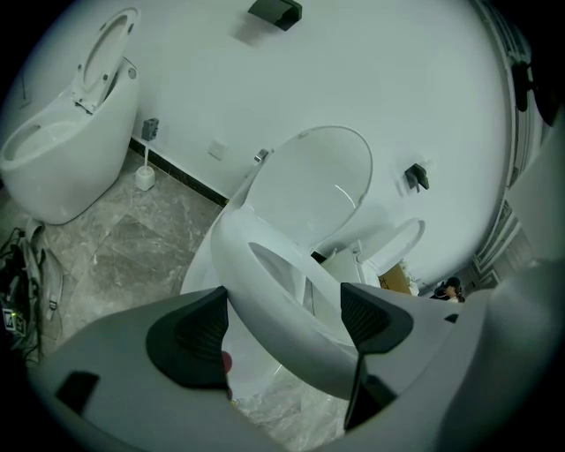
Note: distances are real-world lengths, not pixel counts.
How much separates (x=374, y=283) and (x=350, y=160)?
91.5 cm

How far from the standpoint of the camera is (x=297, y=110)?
1.600 ft

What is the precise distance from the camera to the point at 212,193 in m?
0.809

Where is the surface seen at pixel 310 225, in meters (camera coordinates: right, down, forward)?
(0.093, 0.004, 0.469)

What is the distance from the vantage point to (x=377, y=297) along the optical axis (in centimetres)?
6.9

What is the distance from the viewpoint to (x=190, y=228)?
66.0 cm

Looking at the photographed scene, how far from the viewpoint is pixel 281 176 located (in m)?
0.384

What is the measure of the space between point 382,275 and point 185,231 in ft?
5.625

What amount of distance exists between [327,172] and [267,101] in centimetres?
44.0

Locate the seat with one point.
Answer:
(264,291)

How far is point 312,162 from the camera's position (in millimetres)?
367

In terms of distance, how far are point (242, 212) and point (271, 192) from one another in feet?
0.361

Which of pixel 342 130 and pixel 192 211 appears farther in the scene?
pixel 192 211

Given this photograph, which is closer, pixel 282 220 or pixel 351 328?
pixel 351 328

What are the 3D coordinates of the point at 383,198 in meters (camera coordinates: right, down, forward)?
(0.667, -0.176, 0.768)

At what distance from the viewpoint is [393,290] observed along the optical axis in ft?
3.312

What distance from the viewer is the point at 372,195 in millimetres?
763

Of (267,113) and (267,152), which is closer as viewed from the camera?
(267,152)
